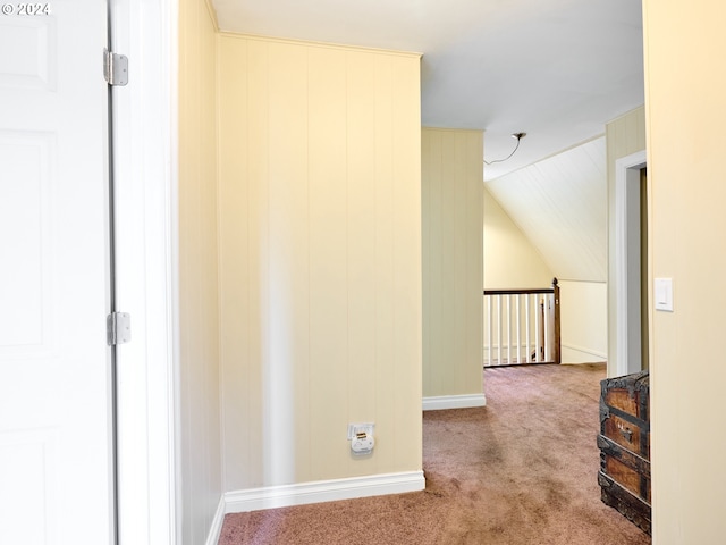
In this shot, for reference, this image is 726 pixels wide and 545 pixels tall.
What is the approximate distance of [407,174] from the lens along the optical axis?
226 cm

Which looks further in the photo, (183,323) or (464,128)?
(464,128)

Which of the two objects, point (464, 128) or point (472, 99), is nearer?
point (472, 99)

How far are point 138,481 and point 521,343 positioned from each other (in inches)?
201

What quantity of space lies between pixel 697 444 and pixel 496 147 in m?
3.49

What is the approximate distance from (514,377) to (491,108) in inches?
114

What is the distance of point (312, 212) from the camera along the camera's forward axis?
85.3 inches

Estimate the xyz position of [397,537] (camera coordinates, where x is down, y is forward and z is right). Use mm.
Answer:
(1194, 1835, 156)

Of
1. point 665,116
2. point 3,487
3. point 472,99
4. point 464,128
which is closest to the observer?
point 3,487

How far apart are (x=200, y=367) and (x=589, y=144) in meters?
4.13

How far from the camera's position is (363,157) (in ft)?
7.25

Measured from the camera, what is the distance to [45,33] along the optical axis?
3.75 ft

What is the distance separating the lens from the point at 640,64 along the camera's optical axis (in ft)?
8.12

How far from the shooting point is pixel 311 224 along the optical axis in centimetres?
216

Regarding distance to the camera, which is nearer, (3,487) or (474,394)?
(3,487)

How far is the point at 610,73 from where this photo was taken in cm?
259

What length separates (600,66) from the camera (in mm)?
2506

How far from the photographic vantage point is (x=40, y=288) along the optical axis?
1.14 metres

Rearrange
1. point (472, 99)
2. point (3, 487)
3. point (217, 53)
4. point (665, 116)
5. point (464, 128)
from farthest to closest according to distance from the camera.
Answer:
1. point (464, 128)
2. point (472, 99)
3. point (217, 53)
4. point (665, 116)
5. point (3, 487)

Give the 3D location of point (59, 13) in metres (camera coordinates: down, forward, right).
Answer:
(-0.73, 1.15, -0.85)

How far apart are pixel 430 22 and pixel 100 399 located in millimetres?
2115

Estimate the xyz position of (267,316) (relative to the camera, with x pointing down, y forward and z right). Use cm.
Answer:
(23, 212, -50)

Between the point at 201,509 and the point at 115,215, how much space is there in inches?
46.5
